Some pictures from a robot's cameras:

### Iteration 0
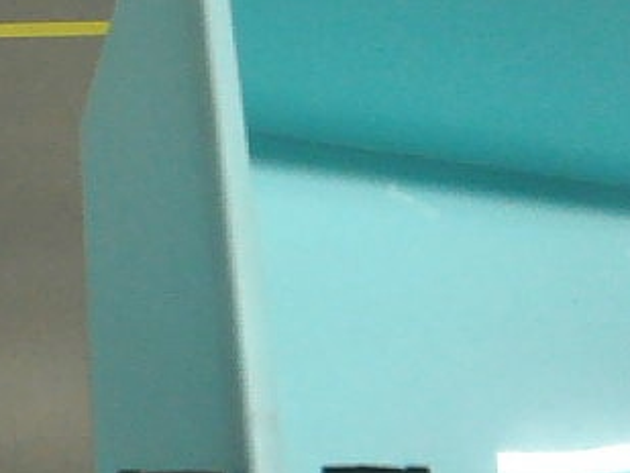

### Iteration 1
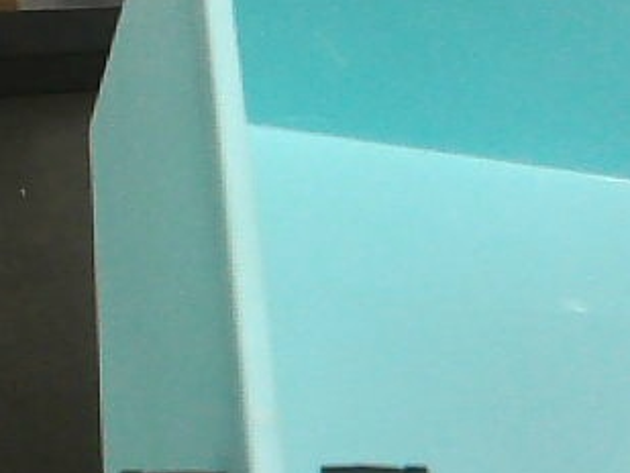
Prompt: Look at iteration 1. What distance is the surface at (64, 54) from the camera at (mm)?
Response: 769 mm

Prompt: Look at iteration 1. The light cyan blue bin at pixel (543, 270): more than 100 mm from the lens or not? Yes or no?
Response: Yes

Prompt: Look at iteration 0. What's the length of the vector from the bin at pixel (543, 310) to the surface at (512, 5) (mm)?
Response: 84 mm

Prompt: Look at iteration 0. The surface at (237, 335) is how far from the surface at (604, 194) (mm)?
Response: 208 mm

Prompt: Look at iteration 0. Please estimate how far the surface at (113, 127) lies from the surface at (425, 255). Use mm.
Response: 90 mm

